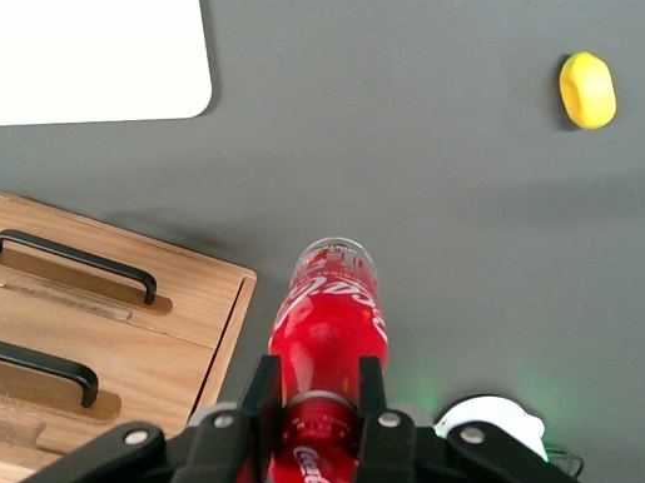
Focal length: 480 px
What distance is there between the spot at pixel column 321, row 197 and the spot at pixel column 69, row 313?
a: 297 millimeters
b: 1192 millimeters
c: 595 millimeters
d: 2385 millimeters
a
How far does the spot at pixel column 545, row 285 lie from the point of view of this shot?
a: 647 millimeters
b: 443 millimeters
a
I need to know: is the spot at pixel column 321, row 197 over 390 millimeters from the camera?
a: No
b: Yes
b
